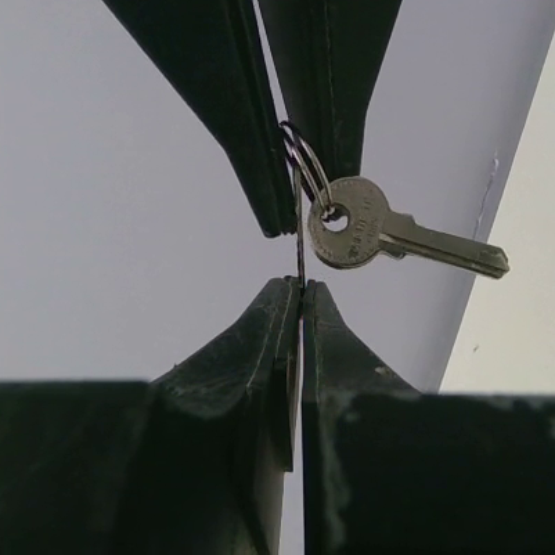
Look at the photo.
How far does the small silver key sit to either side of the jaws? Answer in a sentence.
That's 1.7 cm right.
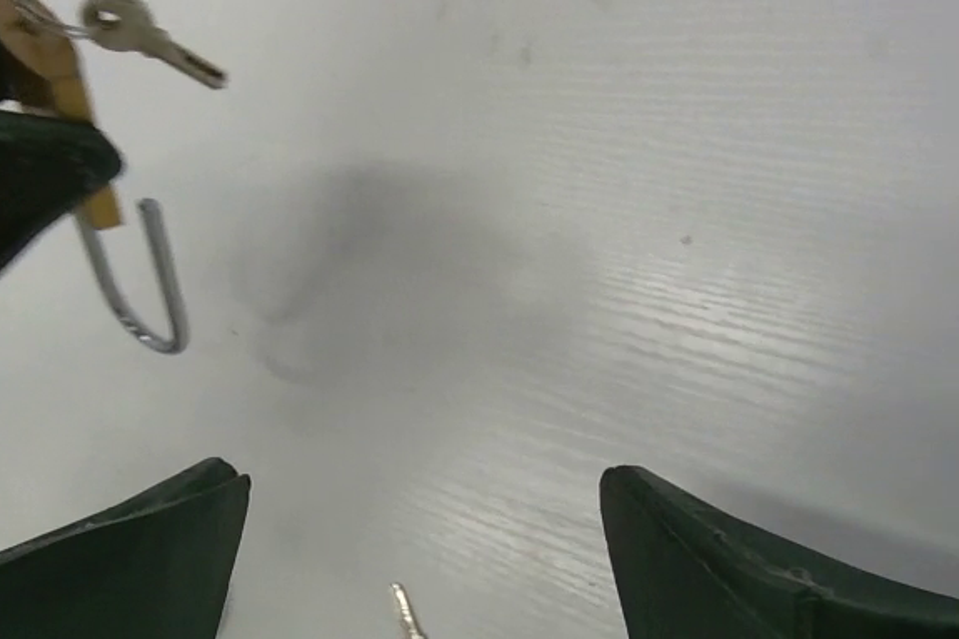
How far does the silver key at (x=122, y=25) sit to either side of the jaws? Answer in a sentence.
That's 8.0 cm left.
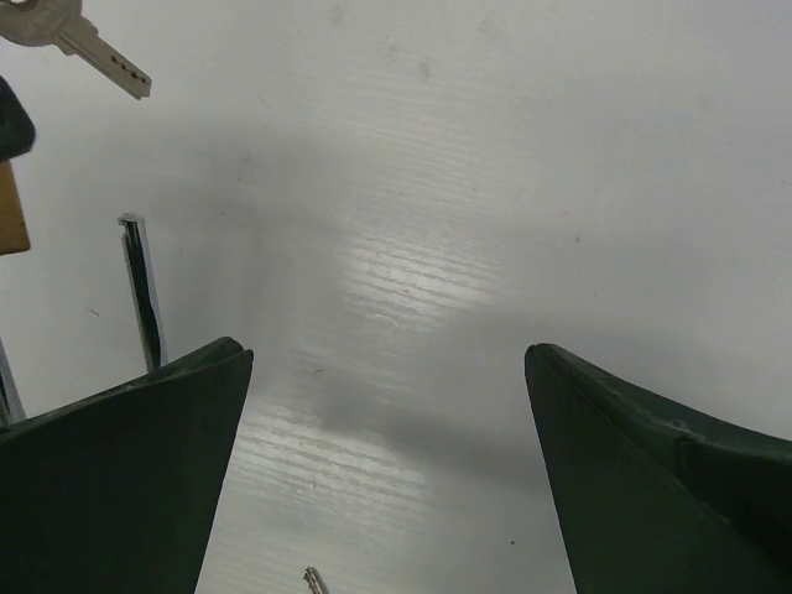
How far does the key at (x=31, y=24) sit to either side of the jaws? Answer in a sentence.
That's 7.0 cm left.
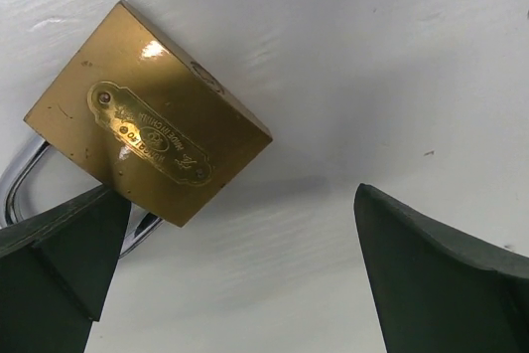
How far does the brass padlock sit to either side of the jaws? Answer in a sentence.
That's 3.4 cm left.
